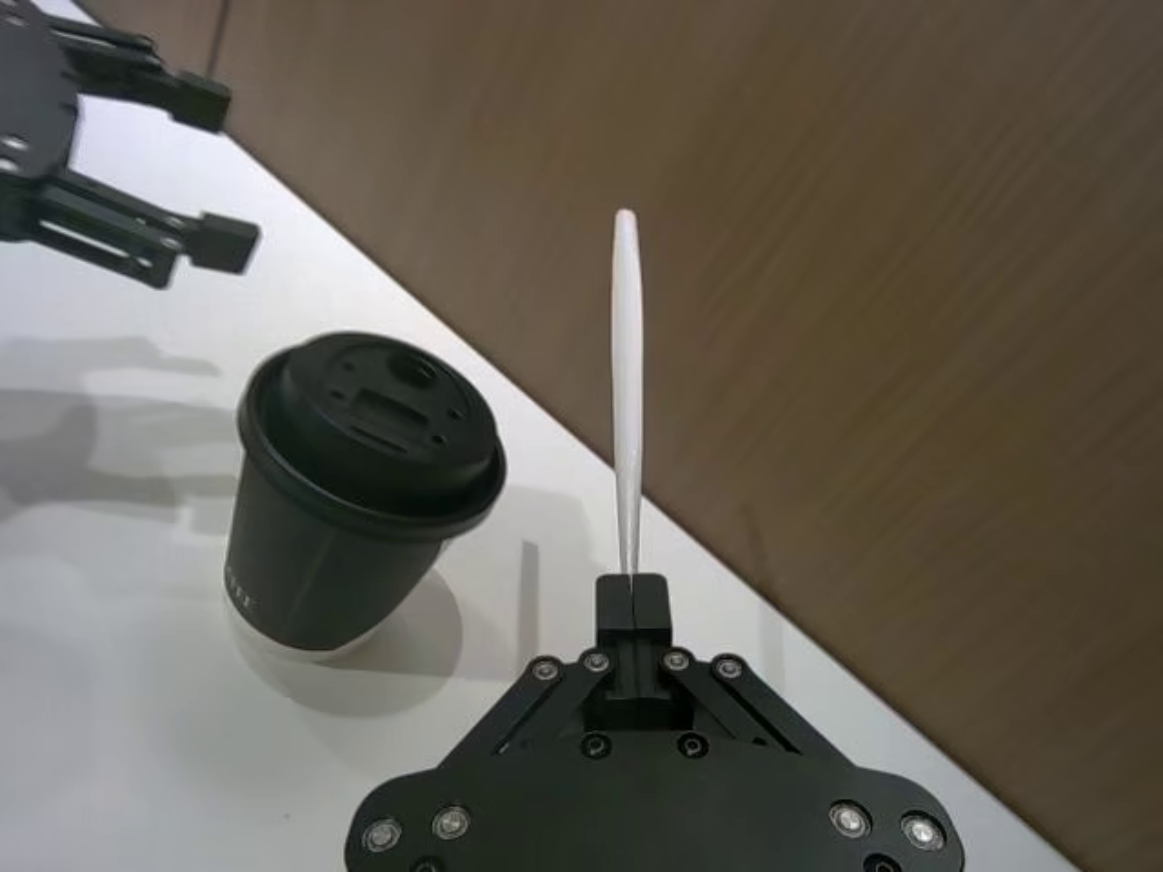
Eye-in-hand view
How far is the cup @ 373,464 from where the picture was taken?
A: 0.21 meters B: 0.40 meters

A

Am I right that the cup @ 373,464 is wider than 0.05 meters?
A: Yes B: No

A

